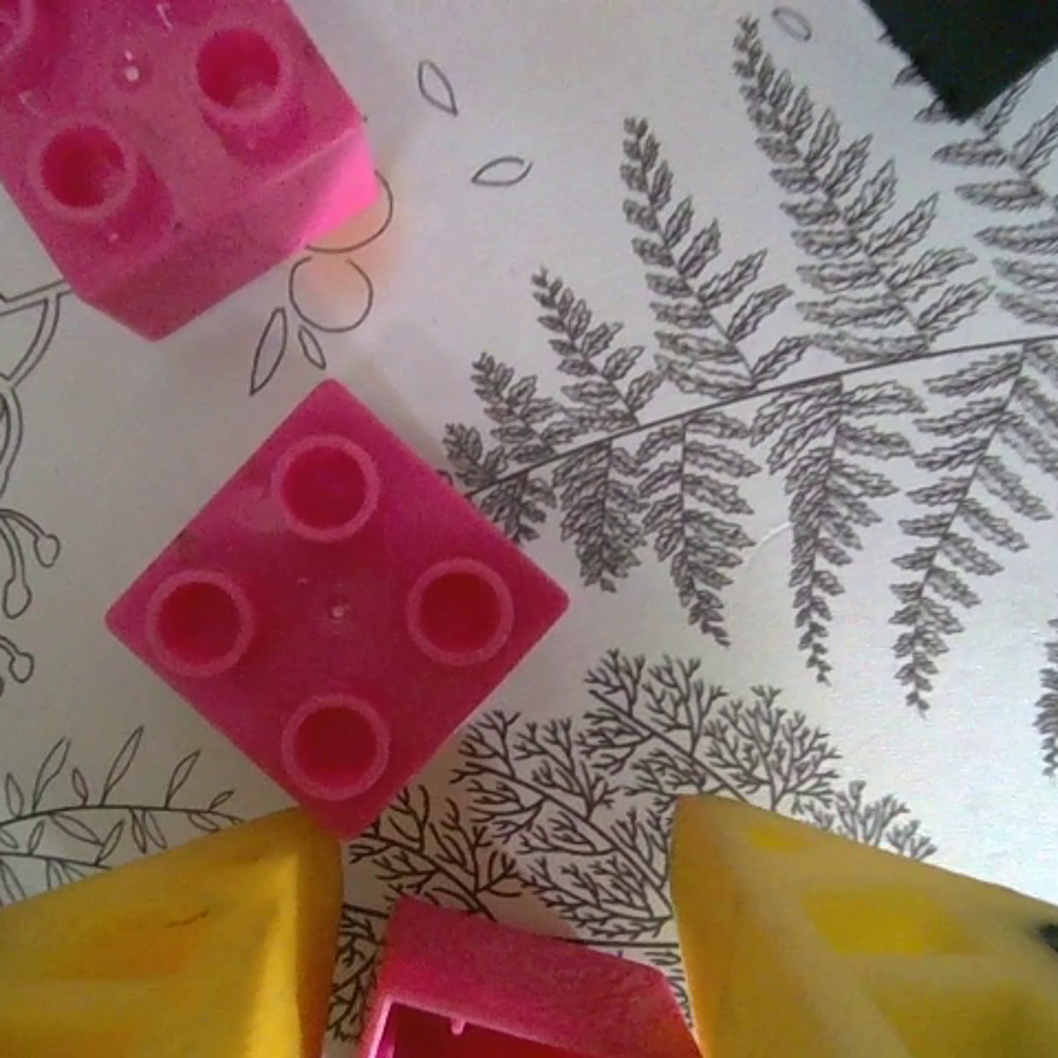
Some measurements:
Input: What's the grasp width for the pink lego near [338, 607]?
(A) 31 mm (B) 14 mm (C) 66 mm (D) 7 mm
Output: A
